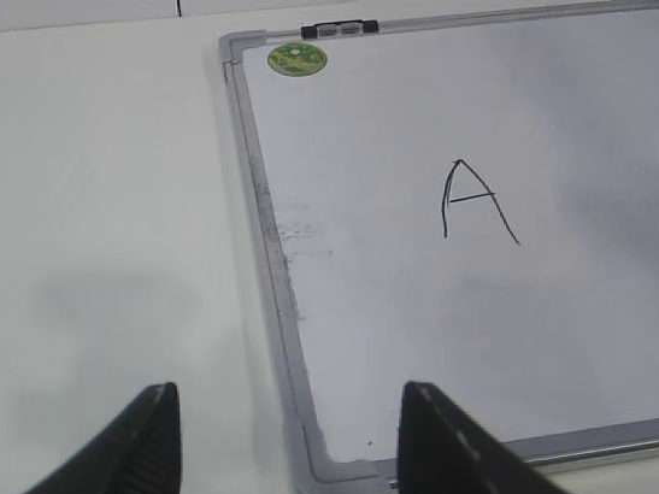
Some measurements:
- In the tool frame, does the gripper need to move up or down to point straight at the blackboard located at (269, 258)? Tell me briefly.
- You'd move down.
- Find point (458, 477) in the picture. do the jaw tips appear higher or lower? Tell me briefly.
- The jaw tips are higher in the picture.
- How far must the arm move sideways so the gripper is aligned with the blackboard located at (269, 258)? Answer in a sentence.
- Taken left-right from the claw, the blackboard located at (269, 258) is located 0.010 m left.
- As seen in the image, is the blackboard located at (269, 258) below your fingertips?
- No.
